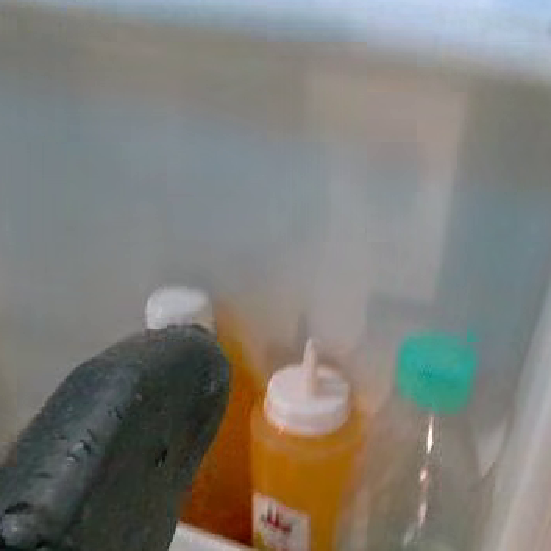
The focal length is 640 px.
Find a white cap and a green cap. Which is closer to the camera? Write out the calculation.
White cap: at (306, 403), depth ≈ 28.4 cm
Green cap: at (437, 364), depth ≈ 25.1 cm
Compare the depths: 25.1 < 28.4
Answer: green cap
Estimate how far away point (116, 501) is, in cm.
6.6
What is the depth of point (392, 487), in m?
0.278
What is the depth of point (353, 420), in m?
0.286
